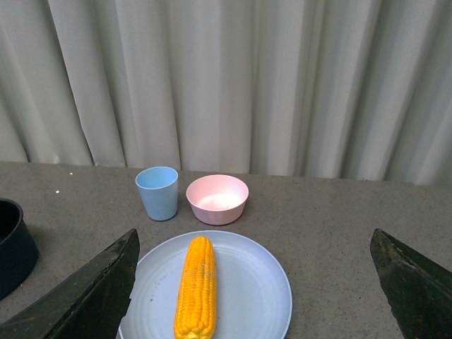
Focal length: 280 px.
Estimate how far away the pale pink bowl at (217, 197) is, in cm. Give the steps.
True span ≈ 11.2 cm
Edges: (188, 199), (246, 199)
Apparent span = 246 - 188 = 58 px
Depth = focal length * true span / apparent span = 280 * 11.2 / 58 = 54.1 cm
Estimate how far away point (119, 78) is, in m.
0.60
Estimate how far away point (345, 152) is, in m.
0.67
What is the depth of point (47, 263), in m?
0.45
